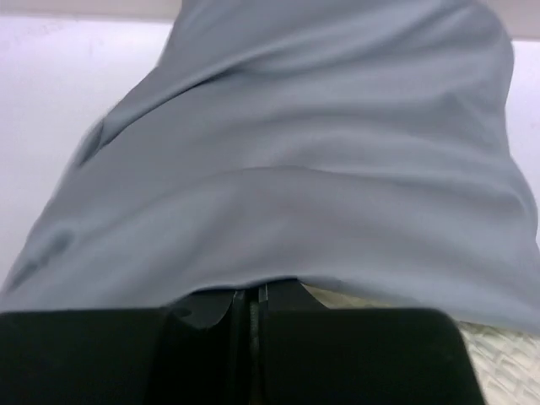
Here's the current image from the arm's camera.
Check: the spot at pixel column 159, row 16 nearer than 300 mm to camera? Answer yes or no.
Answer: no
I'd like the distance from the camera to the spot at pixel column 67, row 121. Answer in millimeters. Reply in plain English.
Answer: The spot at pixel column 67, row 121 appears at a camera distance of 452 mm.
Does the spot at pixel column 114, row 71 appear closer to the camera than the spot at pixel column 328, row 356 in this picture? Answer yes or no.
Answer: no
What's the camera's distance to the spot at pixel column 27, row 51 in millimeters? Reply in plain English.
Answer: The range from the camera to the spot at pixel column 27, row 51 is 509 mm.
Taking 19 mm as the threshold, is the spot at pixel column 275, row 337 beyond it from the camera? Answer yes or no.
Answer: yes
